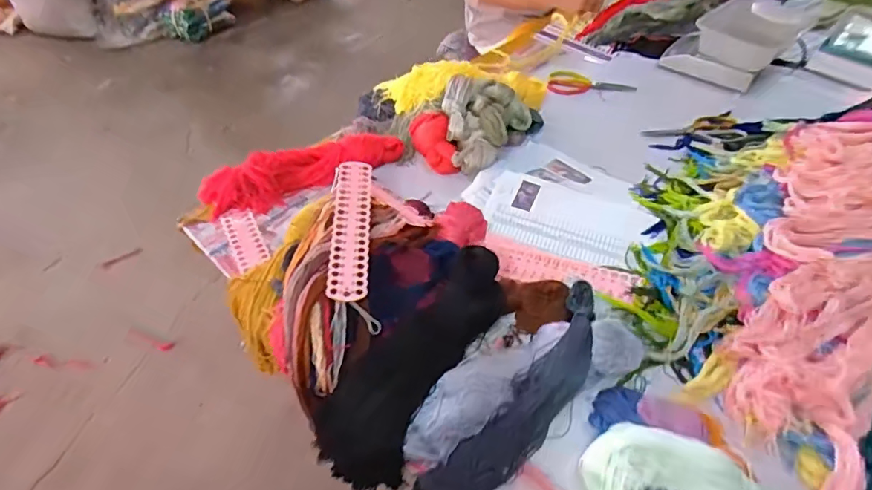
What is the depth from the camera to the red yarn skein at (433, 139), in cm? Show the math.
Edges: (424, 112), (442, 174)
Physical size across the line of sight ≈ 13.9 cm
Size in pixels = √((442 − 424)² + (174 − 112)²) = 65 px
Focal length ≈ 490 px
Depth = focal length × physical size / size in pixels = 490 × 13.9 / 65 = 104.8 cm
